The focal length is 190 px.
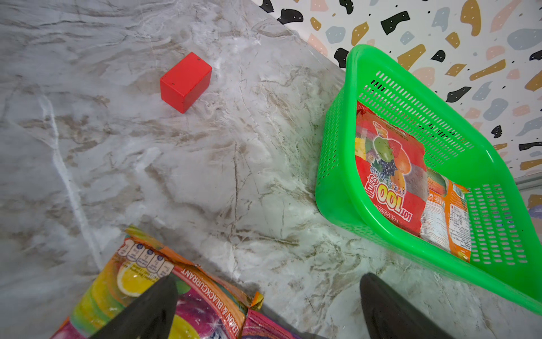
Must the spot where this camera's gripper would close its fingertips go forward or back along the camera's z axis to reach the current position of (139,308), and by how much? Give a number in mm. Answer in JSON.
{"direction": "back", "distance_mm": 24}

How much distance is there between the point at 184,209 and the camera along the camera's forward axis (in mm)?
187

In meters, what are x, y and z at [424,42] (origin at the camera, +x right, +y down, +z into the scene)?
(0.303, -0.242, 0.367)

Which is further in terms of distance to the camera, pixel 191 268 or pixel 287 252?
pixel 287 252

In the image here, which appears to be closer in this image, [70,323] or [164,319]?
[164,319]

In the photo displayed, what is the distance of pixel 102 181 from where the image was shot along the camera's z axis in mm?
167

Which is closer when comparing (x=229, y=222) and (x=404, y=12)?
(x=229, y=222)

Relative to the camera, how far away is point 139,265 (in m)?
0.139

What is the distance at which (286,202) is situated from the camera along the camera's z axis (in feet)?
0.777

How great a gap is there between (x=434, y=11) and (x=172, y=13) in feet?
1.407

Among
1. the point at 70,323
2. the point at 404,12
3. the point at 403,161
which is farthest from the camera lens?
the point at 404,12

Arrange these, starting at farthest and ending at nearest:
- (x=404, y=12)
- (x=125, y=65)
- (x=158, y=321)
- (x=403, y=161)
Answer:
1. (x=404, y=12)
2. (x=403, y=161)
3. (x=125, y=65)
4. (x=158, y=321)

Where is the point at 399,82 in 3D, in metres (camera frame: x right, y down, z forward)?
(0.197, -0.133, 0.286)

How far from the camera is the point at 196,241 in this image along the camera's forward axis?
0.181 meters

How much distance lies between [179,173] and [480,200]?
1.611 feet

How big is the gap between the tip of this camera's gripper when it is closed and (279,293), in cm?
12.0

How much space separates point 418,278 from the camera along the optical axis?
0.947 feet

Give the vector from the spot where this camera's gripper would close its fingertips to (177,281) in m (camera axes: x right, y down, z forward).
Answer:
(-0.069, 0.025, 0.051)

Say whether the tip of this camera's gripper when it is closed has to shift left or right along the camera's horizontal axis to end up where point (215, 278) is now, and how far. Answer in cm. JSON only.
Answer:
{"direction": "left", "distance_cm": 4.5}

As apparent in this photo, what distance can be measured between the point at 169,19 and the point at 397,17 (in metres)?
0.387

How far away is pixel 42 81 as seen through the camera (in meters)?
0.173

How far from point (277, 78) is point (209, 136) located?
6.22 inches

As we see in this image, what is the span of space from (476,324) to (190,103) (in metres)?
0.536

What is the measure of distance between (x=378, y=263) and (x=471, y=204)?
0.781 ft

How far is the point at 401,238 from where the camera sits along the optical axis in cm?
15.9

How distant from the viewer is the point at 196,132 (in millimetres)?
220

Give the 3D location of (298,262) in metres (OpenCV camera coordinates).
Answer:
(0.034, 0.091, 0.217)
